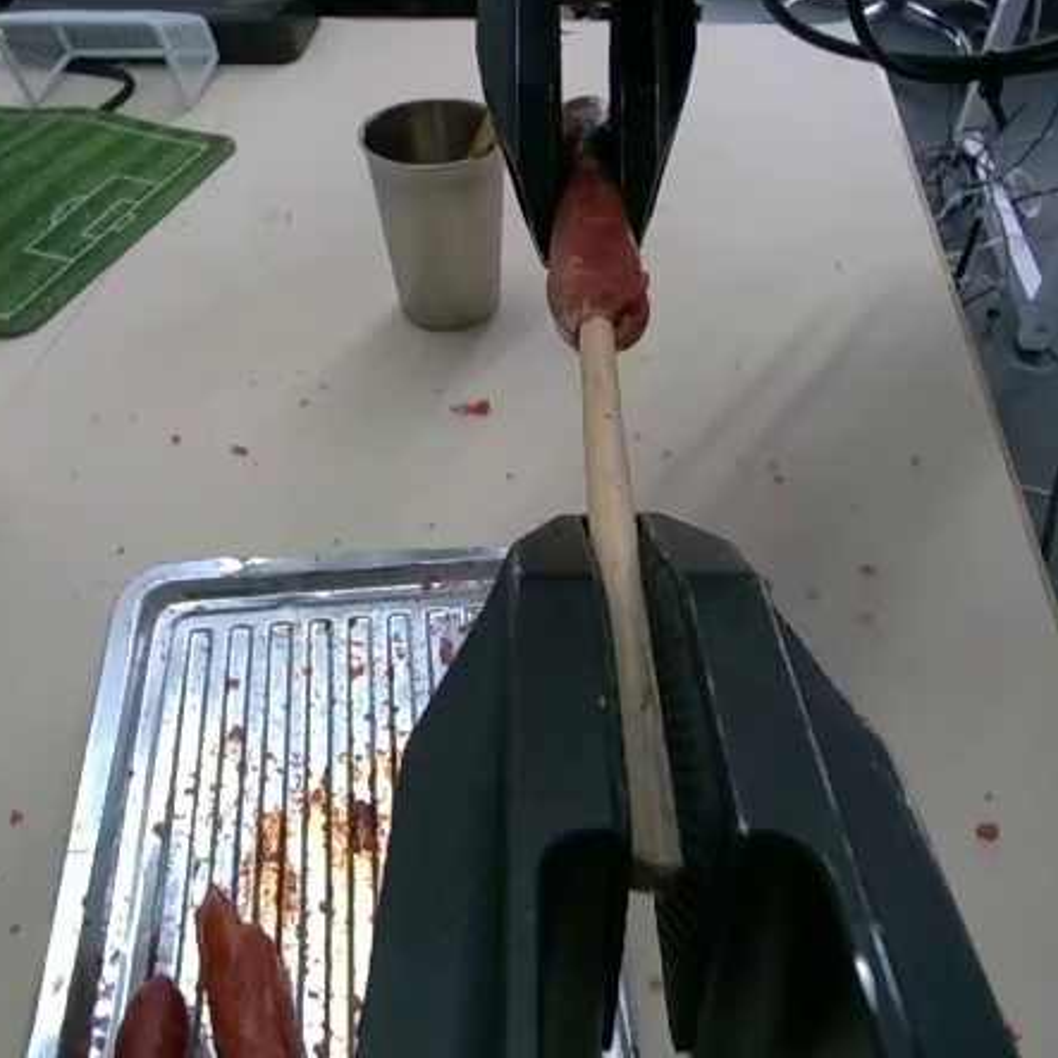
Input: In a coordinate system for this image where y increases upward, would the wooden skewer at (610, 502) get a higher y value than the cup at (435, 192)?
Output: no
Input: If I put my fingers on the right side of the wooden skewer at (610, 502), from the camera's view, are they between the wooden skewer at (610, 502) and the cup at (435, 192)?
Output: no
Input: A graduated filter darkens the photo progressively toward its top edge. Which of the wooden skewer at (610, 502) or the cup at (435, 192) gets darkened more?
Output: the cup
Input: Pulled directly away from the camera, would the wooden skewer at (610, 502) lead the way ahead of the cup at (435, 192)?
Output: no
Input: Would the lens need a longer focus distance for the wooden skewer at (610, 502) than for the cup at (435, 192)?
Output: no
